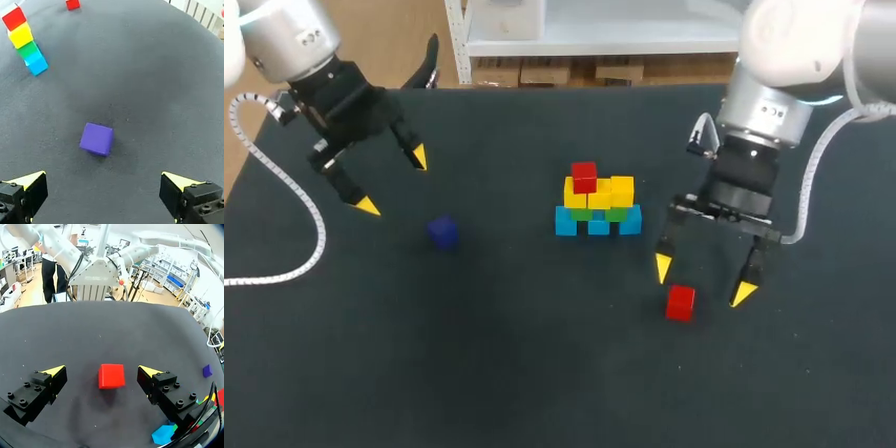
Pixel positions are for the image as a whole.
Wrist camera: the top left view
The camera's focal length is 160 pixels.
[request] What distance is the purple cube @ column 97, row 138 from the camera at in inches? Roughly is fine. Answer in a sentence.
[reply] Its depth is about 7 inches.
